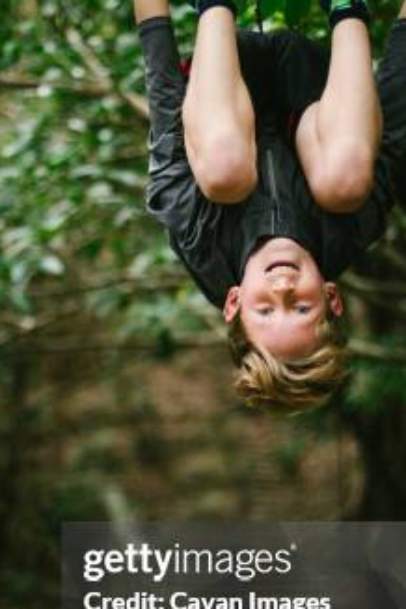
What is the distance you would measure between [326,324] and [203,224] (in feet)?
1.20

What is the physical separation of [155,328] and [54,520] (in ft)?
5.41

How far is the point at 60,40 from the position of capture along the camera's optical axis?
16.1 feet

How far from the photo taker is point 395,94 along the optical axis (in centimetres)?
255

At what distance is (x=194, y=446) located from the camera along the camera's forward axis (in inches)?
400

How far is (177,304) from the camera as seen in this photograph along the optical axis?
5.88m

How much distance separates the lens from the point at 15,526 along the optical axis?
6.53 metres

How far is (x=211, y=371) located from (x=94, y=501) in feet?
9.63

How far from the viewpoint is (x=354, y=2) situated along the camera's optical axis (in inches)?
96.6

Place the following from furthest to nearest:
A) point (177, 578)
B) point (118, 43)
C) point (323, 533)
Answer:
point (323, 533) > point (118, 43) > point (177, 578)

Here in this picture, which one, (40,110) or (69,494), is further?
(69,494)

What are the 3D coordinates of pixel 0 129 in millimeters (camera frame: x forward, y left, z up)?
(6673, 1235, 1066)

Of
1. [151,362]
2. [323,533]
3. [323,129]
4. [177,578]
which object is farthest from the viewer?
[151,362]

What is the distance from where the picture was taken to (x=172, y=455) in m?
10.1

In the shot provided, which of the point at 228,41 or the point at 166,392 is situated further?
the point at 166,392

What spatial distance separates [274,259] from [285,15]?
0.60 m

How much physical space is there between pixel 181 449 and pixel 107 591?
6.37 meters

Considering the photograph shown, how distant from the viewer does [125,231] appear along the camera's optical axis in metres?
5.87

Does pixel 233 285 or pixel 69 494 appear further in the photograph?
pixel 69 494

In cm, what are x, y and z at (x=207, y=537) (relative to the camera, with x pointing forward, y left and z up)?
(510, -2, -111)

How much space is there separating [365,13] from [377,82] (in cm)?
17

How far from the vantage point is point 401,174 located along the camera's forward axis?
667cm

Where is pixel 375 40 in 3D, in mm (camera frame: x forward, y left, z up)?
(3982, -610, 936)
